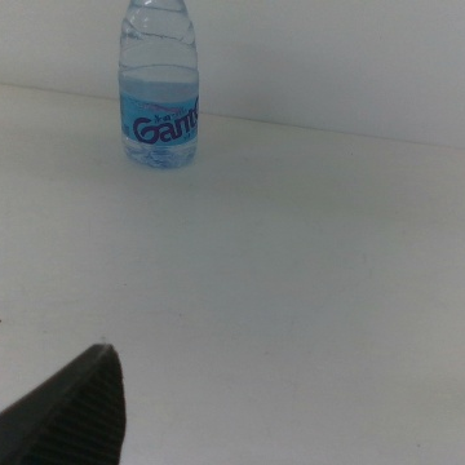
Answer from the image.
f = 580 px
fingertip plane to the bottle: 38.1 centimeters
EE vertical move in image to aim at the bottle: up
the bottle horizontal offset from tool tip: 9.7 centimeters left
